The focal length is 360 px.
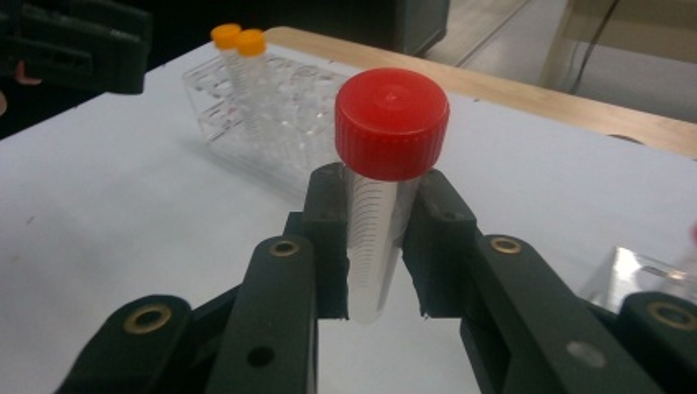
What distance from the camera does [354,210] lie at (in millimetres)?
83

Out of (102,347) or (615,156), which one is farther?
(615,156)

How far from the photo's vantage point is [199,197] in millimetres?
312

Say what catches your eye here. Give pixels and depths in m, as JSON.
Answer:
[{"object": "red cap", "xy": [392, 123], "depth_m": 0.062}]

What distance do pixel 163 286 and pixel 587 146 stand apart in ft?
1.254

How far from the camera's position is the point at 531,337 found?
0.051 metres

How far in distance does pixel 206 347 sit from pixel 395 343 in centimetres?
17.3

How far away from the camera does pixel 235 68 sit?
27.1 centimetres

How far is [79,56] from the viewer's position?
13.7 centimetres

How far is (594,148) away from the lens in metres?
0.332

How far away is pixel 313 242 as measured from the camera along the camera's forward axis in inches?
3.05

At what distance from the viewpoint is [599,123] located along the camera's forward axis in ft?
1.286

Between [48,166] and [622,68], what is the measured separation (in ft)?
7.640

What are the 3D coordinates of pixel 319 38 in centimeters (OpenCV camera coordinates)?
(-4.6, -25.9, 58.3)

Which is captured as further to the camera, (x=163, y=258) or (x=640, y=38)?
(x=640, y=38)

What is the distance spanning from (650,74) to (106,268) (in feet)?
7.682

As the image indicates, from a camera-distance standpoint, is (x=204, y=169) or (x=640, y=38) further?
(x=640, y=38)

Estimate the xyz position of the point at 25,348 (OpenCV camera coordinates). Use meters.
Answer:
(-0.203, 0.096, 0.224)
